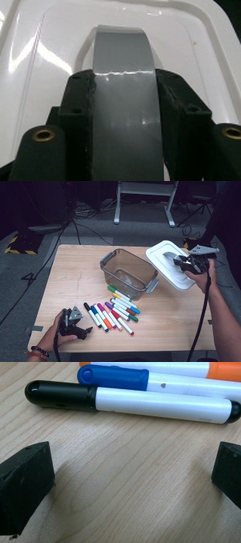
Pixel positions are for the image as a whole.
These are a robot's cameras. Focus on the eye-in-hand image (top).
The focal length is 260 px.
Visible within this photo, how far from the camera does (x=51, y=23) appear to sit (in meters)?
0.179

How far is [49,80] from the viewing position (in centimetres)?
15.8

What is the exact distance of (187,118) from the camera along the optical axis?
0.073 m

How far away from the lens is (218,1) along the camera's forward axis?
181.9 centimetres

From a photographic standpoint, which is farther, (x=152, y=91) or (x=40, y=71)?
(x=40, y=71)

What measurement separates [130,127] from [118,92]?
0.50 inches

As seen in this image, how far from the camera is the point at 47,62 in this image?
0.164m

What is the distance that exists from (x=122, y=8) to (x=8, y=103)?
0.349 feet

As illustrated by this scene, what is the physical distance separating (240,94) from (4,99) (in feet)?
0.444

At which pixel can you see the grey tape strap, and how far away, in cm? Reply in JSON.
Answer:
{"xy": [124, 109], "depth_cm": 9.0}

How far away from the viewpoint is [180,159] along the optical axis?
0.254ft

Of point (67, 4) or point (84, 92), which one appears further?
point (67, 4)

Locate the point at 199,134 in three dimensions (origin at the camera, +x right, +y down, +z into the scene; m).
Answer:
(0.022, 0.012, 0.075)

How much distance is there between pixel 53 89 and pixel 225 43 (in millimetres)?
119

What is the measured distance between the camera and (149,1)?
0.196m

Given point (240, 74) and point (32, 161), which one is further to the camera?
point (240, 74)

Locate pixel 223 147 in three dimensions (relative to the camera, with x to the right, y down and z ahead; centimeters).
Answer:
(2.4, 1.4, 6.5)

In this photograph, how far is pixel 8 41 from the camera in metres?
0.167
